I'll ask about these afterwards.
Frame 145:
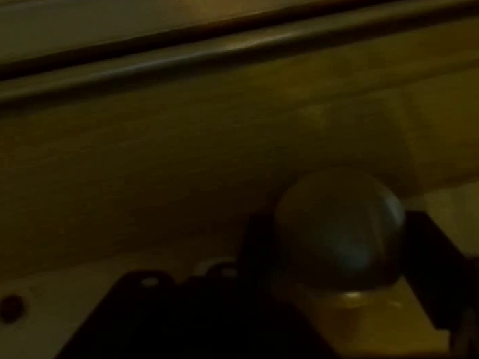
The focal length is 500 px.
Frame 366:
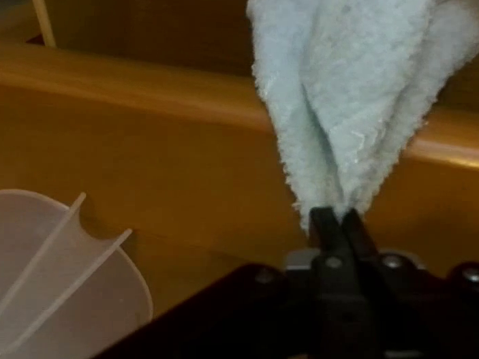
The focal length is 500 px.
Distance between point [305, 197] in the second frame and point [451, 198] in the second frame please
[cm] 6.4
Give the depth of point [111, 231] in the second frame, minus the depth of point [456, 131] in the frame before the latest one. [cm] 7.7
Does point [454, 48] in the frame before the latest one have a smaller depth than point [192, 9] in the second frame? yes
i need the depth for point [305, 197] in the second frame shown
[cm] 17.1
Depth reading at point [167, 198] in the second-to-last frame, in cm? 20.6
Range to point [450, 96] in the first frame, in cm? 20.5
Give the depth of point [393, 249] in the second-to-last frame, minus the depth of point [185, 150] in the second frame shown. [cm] -5.5
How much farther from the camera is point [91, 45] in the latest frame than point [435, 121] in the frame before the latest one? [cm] 23.8
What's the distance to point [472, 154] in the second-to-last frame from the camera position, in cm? 20.0
